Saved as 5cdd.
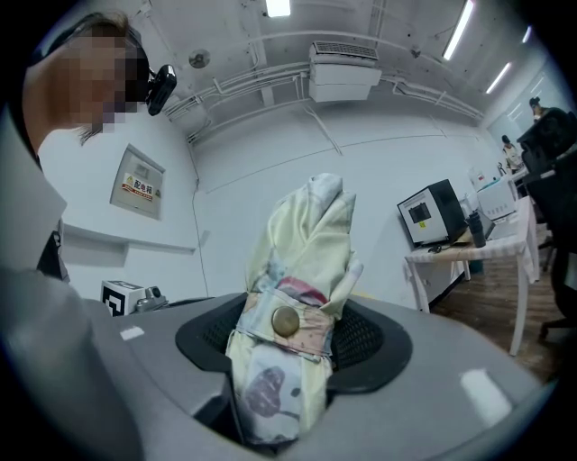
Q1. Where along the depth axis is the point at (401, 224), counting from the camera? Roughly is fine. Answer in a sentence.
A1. The camera depth at the point at (401, 224) is 1.2 m.

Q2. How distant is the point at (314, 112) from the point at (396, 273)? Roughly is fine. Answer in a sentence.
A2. Measured in 3D, the distance from the point at (396, 273) to the point at (314, 112) is 2.2 m.

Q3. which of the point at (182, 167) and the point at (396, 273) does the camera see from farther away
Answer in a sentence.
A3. Comparing how far the point at (182, 167) and the point at (396, 273) are from the camera, the farther is the point at (182, 167).

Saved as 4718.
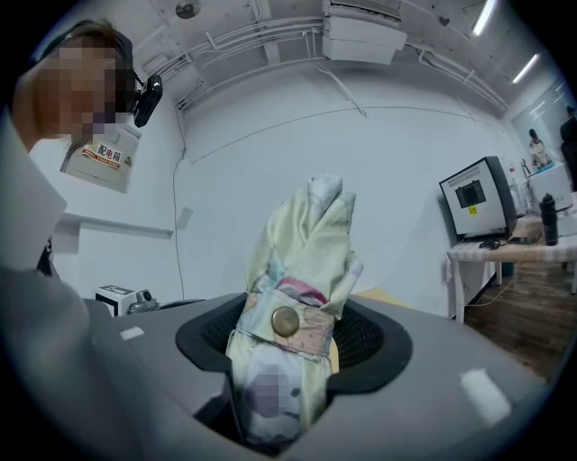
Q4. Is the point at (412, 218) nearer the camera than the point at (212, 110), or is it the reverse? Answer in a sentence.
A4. In the depth comparison of the point at (412, 218) and the point at (212, 110), the closer one is the point at (412, 218).

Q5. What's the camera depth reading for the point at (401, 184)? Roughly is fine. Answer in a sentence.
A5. Relative to the camera, the point at (401, 184) sits at a depth of 0.8 m.

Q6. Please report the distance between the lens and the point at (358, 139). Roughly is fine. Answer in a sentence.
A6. The point at (358, 139) has a depth from the camera of 0.9 m.

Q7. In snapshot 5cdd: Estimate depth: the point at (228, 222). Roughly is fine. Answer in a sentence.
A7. The distance between the lens and the point at (228, 222) is 1.4 m.

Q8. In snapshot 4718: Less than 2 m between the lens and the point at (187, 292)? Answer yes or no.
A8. Yes

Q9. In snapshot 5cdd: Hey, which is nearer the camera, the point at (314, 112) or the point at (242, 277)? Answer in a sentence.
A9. Looking at the point at (314, 112) and the point at (242, 277), what sits nearer the lens is the point at (242, 277).

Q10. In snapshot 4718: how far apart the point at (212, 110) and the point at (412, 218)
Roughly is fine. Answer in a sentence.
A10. Measured in 3D, the distance from the point at (212, 110) to the point at (412, 218) is 2.2 m.

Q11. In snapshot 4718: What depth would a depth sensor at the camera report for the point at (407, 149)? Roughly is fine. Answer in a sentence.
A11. The distance from the camera to the point at (407, 149) is 0.8 m.

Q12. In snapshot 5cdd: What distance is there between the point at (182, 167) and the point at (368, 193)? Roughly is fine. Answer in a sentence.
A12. The 3D distance between the point at (182, 167) and the point at (368, 193) comes to 2.1 m.

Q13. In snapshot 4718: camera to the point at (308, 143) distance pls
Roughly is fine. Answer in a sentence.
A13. The point at (308, 143) lies at roughly 1.0 m from the camera.

